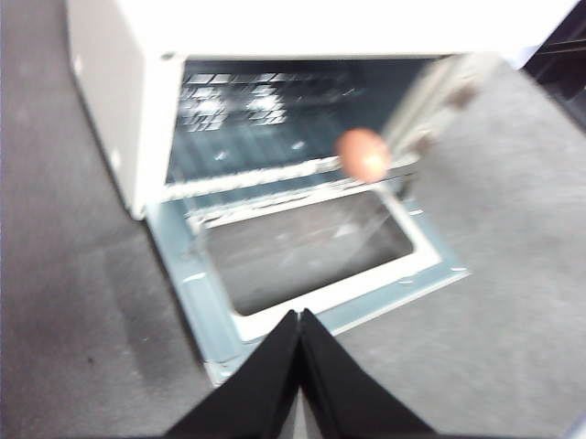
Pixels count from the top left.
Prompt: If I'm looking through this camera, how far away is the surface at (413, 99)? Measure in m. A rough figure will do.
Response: 0.42 m from the camera.

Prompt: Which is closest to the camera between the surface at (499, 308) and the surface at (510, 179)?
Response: Looks like the surface at (499, 308).

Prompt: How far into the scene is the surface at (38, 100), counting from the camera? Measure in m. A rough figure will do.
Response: Looks like 0.43 m.

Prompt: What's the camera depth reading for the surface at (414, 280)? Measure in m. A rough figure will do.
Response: 0.42 m, roughly.

